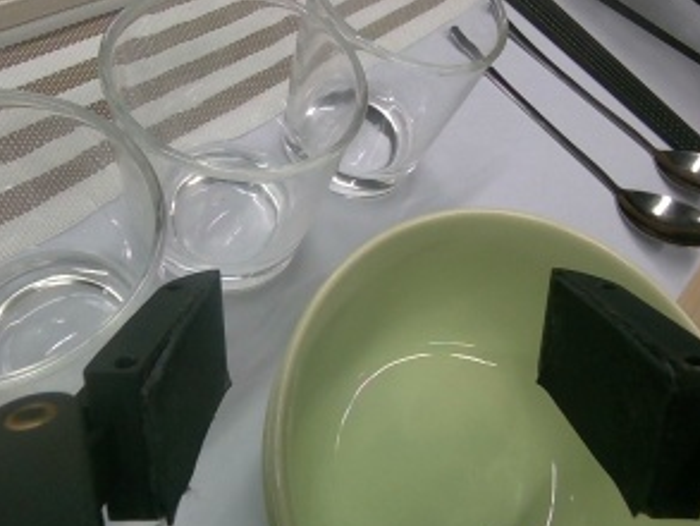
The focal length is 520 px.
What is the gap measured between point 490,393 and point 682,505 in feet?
0.333

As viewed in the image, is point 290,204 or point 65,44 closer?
point 290,204

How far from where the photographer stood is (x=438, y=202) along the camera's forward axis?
0.255m

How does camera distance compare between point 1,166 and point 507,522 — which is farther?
point 507,522

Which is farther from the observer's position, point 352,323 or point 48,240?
point 48,240

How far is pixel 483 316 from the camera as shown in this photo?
167 millimetres

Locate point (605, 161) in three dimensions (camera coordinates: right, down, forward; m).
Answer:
(0.149, -0.059, 0.306)

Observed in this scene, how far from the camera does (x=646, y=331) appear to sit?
0.254ft

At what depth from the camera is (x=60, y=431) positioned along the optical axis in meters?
0.061

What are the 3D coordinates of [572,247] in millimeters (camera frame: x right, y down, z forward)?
(62, -4, 146)

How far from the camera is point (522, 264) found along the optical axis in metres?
0.152

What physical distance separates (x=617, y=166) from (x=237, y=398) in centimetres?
25.5

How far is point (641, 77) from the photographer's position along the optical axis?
357 millimetres

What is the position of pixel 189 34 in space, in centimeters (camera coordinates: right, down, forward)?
(-5.4, -7.7, 17.3)

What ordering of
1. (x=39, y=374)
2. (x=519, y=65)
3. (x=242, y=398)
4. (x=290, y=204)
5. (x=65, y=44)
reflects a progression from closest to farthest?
(x=39, y=374) < (x=290, y=204) < (x=242, y=398) < (x=65, y=44) < (x=519, y=65)

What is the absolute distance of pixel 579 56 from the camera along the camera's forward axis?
0.341 meters

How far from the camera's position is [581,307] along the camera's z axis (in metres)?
0.089

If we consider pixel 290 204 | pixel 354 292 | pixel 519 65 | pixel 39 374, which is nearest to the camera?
pixel 39 374

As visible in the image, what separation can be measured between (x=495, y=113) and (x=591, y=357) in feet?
0.779

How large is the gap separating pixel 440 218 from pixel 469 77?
2.84 inches

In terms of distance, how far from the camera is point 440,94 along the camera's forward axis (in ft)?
0.607

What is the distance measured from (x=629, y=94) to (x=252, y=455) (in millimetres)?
317

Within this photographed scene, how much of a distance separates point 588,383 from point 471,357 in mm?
88
